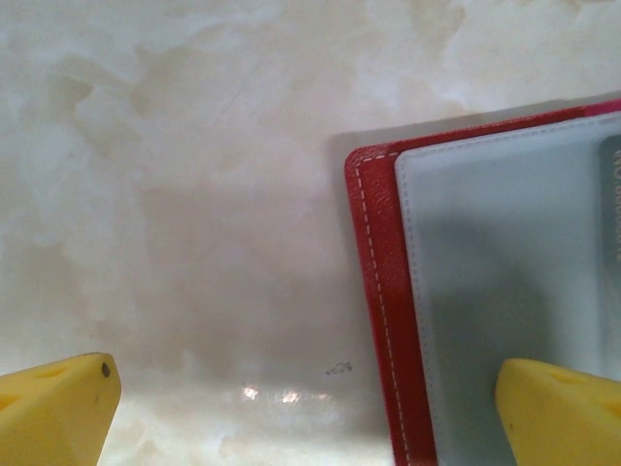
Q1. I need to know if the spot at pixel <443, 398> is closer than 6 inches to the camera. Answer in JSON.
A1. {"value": true}

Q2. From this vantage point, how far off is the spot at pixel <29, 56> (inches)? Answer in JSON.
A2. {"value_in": 4}

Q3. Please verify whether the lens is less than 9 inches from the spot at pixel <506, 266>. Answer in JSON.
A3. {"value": true}

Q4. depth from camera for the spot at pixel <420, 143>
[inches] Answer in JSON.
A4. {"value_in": 4}

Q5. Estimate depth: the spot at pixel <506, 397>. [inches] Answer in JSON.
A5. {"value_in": 4}

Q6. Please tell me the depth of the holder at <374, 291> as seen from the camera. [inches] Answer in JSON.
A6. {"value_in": 4}

